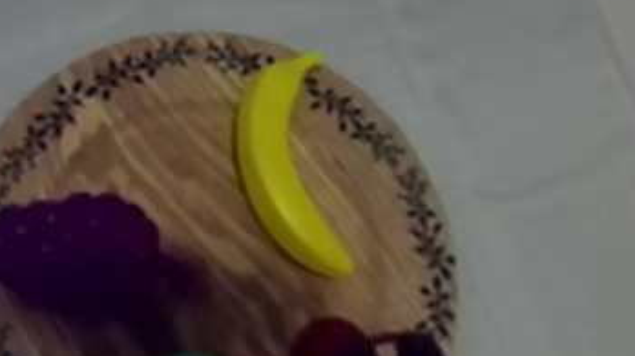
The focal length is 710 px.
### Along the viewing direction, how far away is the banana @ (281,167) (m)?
0.410 m

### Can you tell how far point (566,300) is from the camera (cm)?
47.3 cm

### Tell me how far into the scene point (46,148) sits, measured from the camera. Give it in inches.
16.0 in

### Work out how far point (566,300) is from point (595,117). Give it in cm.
15.9 cm

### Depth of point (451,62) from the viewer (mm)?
514 mm

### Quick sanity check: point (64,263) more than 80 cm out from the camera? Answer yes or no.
No

